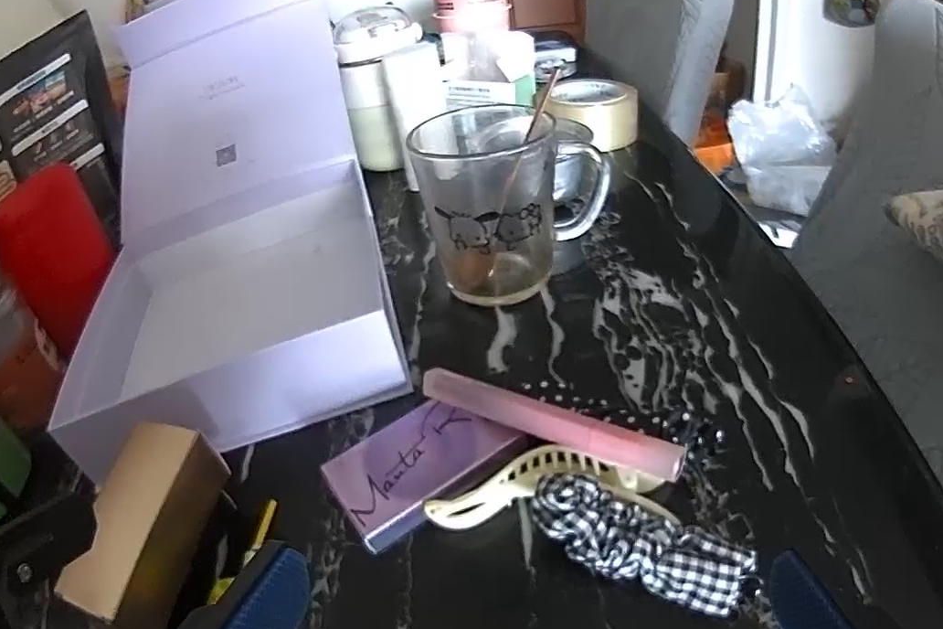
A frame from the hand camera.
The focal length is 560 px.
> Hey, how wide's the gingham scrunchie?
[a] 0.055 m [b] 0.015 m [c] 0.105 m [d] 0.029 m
[d] 0.029 m
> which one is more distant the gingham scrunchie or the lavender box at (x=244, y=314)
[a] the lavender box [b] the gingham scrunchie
[a] the lavender box
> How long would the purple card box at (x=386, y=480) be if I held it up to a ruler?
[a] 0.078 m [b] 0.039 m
[a] 0.078 m
